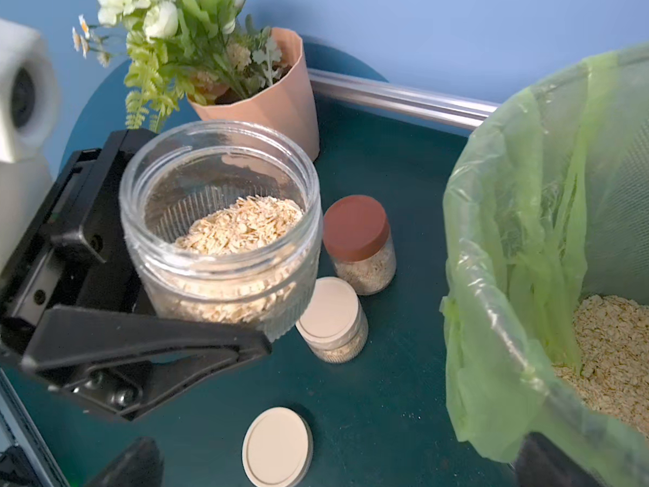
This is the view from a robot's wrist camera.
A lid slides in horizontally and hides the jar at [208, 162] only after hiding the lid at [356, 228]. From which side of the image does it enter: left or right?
right

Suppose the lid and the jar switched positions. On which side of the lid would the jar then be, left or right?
right

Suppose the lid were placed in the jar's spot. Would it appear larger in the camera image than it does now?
yes

